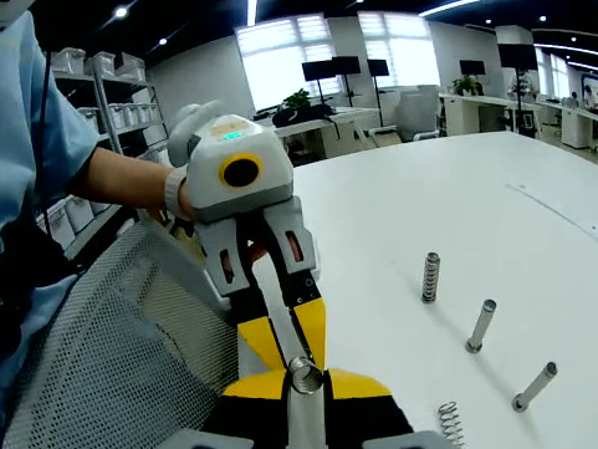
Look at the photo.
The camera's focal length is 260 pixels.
Between point <461, 328> and point <295, 78>, the one closer to the camera is point <461, 328>.
Point <478, 307> lies at roughly 0.22 m from the camera.
The camera is separated from point <95, 297> by 0.18 m.
Relative to the camera, point <450, 42> sits at a depth of 3.77 m.
